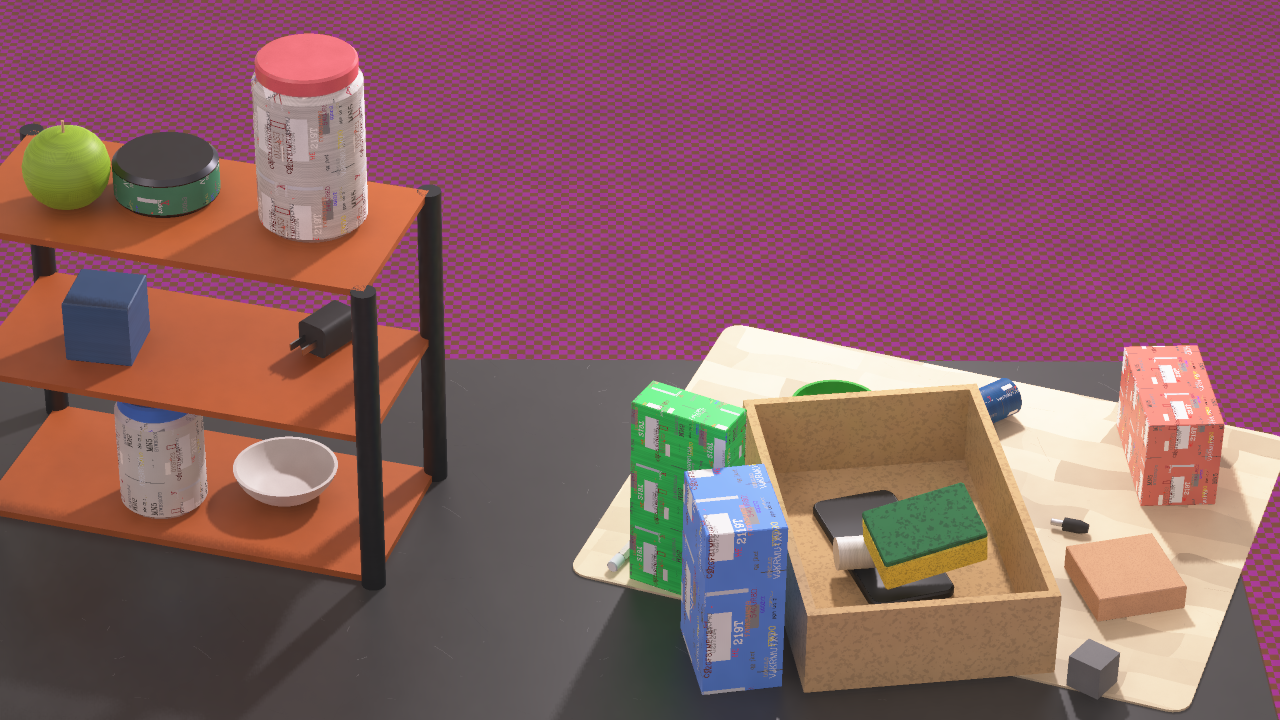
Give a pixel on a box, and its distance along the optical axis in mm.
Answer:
(1125, 577), 2885 mm

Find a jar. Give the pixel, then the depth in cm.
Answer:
(160, 460), 293.0 cm

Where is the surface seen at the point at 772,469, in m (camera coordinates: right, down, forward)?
(0.108, 0.089, 2.915)

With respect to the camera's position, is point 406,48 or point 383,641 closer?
point 383,641

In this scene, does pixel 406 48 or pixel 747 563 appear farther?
pixel 406 48

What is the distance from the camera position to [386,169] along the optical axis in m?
5.115

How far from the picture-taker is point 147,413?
114.48 inches

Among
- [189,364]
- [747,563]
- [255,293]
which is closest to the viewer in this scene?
[747,563]

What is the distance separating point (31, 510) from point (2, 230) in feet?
0.897

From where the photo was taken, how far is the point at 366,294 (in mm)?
2752

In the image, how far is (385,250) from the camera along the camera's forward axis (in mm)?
2806

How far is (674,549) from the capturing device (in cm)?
287.4

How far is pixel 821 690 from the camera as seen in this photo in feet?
9.165

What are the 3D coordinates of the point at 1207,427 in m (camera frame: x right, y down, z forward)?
(0.470, 0.056, 2.966)

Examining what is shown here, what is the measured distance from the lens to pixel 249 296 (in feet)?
15.836

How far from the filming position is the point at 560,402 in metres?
3.132

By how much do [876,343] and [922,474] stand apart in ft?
5.627

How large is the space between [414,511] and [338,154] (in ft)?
1.187

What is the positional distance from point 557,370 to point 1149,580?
23.18 inches
